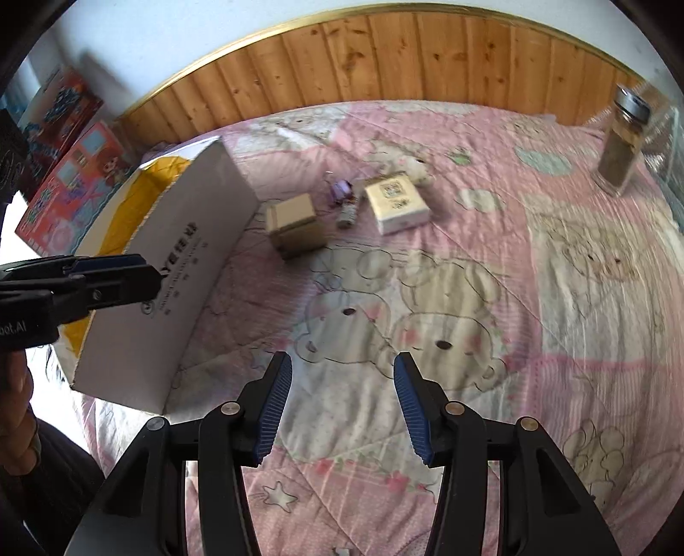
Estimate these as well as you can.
1. Measure how far the surface at 506,130 and the surface at 269,457 are from each other. (Unit: centimeters) Return JSON.
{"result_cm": 57.0}
2. From where the camera stands, is the surface at 517,126 or the surface at 432,207 closer? Return JSON.
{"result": "surface at 432,207"}
3. does the surface at 506,130 sit closer to the lens than the surface at 269,457 does
Return JSON.
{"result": false}
4. What is the depth value of the surface at 543,218 (centimeters)? Return JSON.
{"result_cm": 23.7}
